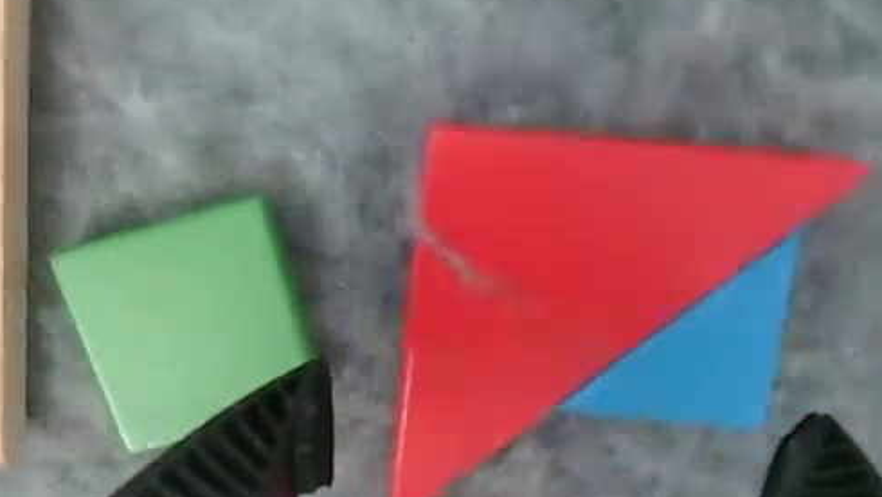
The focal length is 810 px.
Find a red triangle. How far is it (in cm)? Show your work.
Location: (560, 271)
Edge pixels: (470, 128), (632, 346)
Size in pixels = sqrt((632 - 470)^2 + (346 - 128)^2) = 272 px
Physical size ≈ 4.3 cm
Depth = focal length * physical size / size in pixels = 810 * 4.3 / 272 = 12.8 cm
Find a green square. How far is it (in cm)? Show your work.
Location: (180, 319)
Edge pixels: (89, 358), (287, 277)
Size in pixels = sqrt((287 - 89)^2 + (358 - 277)^2) = 214 px
Physical size ≈ 3.6 cm
Depth = focal length * physical size / size in pixels = 810 * 3.6 / 214 = 13.6 cm
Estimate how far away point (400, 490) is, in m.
0.138
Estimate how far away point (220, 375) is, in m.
0.136
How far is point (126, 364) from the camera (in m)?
0.137
